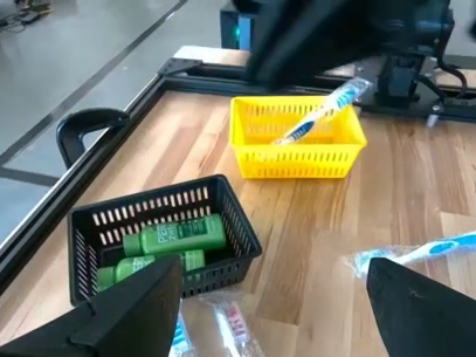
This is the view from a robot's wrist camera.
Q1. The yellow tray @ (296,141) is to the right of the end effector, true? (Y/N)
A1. Y

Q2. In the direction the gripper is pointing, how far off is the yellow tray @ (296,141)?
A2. around 0.373 m

